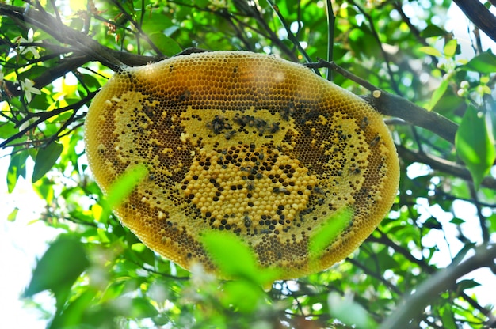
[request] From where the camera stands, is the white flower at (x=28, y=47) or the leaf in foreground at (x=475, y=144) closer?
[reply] the leaf in foreground
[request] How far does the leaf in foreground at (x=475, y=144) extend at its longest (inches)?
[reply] 1.9 inches
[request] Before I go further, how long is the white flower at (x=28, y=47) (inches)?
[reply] 0.9 inches
